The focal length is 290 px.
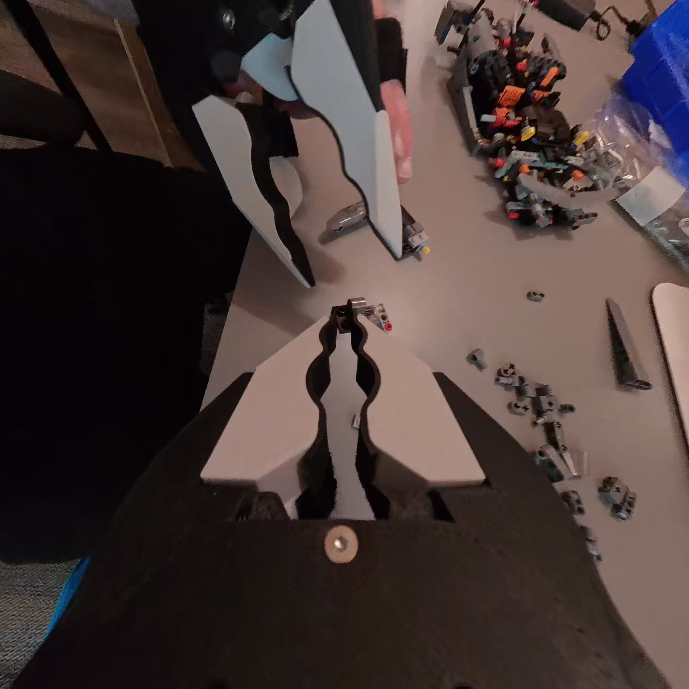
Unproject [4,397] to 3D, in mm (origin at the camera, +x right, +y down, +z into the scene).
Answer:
(-264, 41, 225)

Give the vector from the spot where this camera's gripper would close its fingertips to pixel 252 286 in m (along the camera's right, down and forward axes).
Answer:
(-0.066, -0.026, 0.052)

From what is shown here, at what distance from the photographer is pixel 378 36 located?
0.129 metres

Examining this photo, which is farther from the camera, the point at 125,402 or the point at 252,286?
the point at 125,402

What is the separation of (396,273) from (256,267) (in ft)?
0.358

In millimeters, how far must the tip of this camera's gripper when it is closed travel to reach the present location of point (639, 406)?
277

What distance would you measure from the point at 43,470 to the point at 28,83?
19.12 inches

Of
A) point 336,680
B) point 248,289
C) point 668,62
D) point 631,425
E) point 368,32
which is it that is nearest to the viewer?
point 336,680

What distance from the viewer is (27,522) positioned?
10.76 inches

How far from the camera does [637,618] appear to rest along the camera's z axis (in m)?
0.192

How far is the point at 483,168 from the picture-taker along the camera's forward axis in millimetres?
297

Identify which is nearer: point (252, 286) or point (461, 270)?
point (252, 286)

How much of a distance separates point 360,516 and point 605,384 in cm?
23.5

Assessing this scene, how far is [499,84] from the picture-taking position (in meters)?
0.299

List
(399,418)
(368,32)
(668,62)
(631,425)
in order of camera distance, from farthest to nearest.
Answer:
(668,62) > (631,425) > (368,32) > (399,418)

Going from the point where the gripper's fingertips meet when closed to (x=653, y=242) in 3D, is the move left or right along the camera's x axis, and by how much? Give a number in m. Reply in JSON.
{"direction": "right", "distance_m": 0.343}

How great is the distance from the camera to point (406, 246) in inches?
9.18

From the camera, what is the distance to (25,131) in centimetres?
36.3

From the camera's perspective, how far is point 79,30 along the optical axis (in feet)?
3.862

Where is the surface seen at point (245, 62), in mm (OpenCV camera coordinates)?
(-44, -126, 129)

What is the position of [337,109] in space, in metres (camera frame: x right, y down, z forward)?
(-0.003, -0.099, 0.122)

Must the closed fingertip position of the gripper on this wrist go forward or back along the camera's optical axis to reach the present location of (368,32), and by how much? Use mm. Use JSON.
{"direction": "back", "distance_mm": 46}

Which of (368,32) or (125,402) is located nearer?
(368,32)

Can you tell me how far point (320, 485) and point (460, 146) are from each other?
13.58 inches

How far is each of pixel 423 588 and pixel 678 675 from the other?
30.3 cm

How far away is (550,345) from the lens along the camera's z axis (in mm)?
246

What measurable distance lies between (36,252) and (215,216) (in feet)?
0.661
